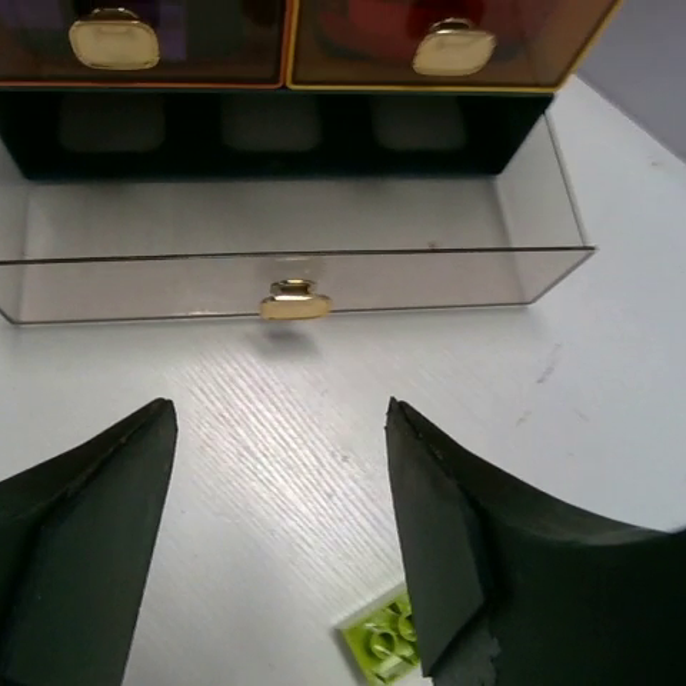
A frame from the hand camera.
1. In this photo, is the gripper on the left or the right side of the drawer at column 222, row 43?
right
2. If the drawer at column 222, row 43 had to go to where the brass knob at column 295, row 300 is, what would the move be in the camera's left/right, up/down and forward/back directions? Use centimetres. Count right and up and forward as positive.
[+3.6, -12.6, +2.3]
